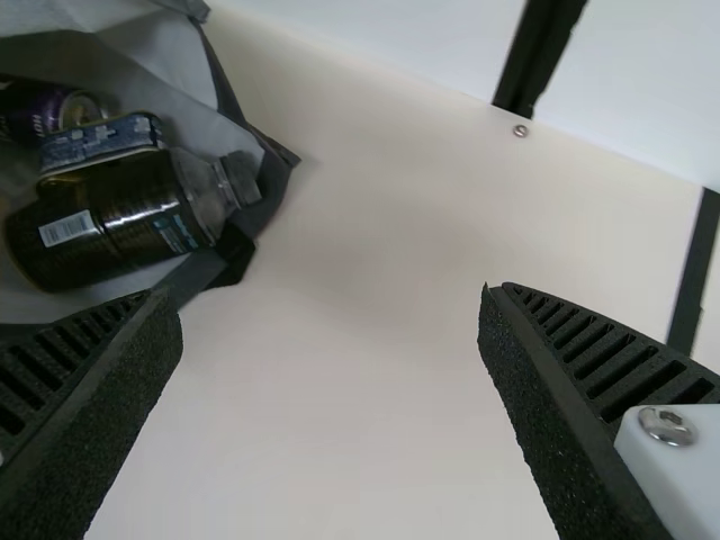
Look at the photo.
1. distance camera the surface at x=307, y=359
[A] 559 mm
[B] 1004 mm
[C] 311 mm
[C] 311 mm
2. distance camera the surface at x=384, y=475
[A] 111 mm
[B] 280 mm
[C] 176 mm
[B] 280 mm
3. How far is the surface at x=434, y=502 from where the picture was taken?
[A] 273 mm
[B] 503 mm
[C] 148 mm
[A] 273 mm
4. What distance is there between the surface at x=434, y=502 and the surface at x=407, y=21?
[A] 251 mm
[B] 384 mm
[B] 384 mm
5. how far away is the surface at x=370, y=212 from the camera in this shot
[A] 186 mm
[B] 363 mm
[B] 363 mm
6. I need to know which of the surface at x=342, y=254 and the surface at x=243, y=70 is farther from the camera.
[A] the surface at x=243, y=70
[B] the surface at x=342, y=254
[A] the surface at x=243, y=70
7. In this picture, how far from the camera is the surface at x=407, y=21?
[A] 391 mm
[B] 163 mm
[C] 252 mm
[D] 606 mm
[A] 391 mm
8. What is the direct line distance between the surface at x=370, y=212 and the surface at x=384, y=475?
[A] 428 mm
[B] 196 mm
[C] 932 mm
[B] 196 mm
